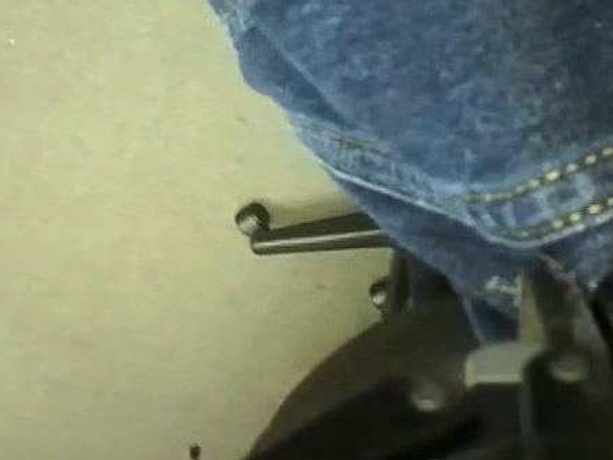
Quick one: depth of the point at (x=199, y=227)? In m, please. Just the number.
1.84
Can you tell me which is farther away, the point at (x=223, y=397) or the point at (x=277, y=170)?
point at (x=223, y=397)
In this image, is the point at (x=109, y=2) over 0.9 m away from the camera?
Yes
The point at (x=145, y=353) is how far from the camera? In m, please. Just the number.
2.07
what's the real distance the point at (x=225, y=413) to the point at (x=2, y=229)
In m, please. Just the number.
0.68
How far is the point at (x=2, y=229) from where the picture was taken? In m, please. Just the number.
1.81
How far does the camera sit from the point at (x=225, y=413)? In m, please. Just the number.
2.23
Using depth, how far is the point at (x=223, y=397) from the point at (x=199, y=227)? In m, please. Just the number.
0.50
